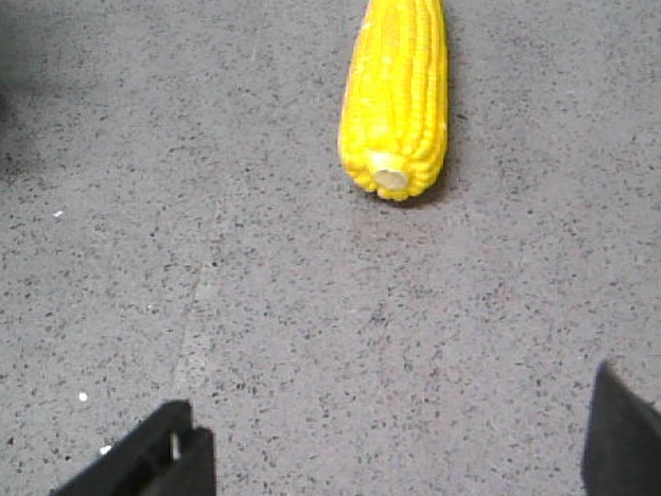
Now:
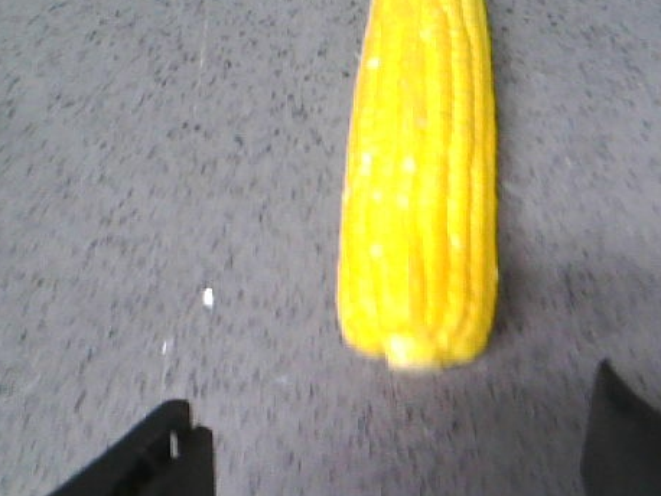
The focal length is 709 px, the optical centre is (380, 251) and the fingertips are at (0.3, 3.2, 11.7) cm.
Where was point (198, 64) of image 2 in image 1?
[250, 59]
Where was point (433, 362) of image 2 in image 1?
[402, 172]
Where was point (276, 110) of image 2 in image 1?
[302, 81]
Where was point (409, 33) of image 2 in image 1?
[390, 6]
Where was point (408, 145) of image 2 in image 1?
[387, 52]
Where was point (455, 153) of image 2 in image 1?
[417, 58]
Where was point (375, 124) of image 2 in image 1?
[367, 49]
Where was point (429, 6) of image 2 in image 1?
out of view
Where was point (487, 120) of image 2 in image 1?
[440, 52]
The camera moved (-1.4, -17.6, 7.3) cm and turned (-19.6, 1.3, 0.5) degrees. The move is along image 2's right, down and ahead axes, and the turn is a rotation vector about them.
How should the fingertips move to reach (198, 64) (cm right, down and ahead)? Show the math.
In image 1: (250, 59)
Lens distortion: small
With the camera's turn undone = (250, 59) rotated by (19.6, -1.3, -0.5) degrees = (206, -241)
Shift in y = -241 − 64 = -305 px
Pixels from centre = -241 − 251 = -492 px
Depth = (focal length × move down − pixels from centre × move ahead) ÷ shift = (709 × (-17.6) − (-492) × 7.3) ÷ (-305) = (-12478.4 − (-3591.6)) ÷ (-305) = -8886.8 ÷ (-305) = 29.1 cm
Right of the camera = (x − centre x) × depth ÷ focal length = (198 − 380) × 29.1 ÷ 709 = -7.5 cm
Down from the camera = (y − centre y) × depth ÷ focal length = (64 − 251) × 29.1 ÷ 709 = -7.7 cm
From the fingertips = (right, down, depth) − fingertips = (-7.5, -7.7, 29.1) − (0.3, 3.2, 11.7) = (-7.8, -10.9, 17.4) cm
Between the fingers? no
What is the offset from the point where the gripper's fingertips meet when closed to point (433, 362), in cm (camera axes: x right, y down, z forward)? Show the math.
In image 1: (402, 172)
Lens distortion: small
With the camera's turn undone = (402, 172) rotated by (19.6, -1.3, -0.5) degrees = (385, -94)
Shift in y = -94 − 362 = -456 px
Pixels from centre = -94 − 251 = -345 px
Depth = (focal length × move down − pixels from centre × move ahead) ÷ shift = (709 × (-17.6) − (-345) × 7.3) ÷ (-456) = (-12478.4 − (-2518.5)) ÷ (-456) = -9959.9 ÷ (-456) = 21.8 cm
Right of the camera = (x − centre x) × depth ÷ focal length = (433 − 380) × 21.8 ÷ 709 = 1.6 cm
Down from the camera = (y − centre y) × depth ÷ focal length = (362 − 251) × 21.8 ÷ 709 = 3.4 cm
From the fingertips = (right, down, depth) − fingertips = (1.6, 3.4, 21.8) − (0.3, 3.2, 11.7) = (1.3, 0.2, 10.1) cm
Between the fingers? no
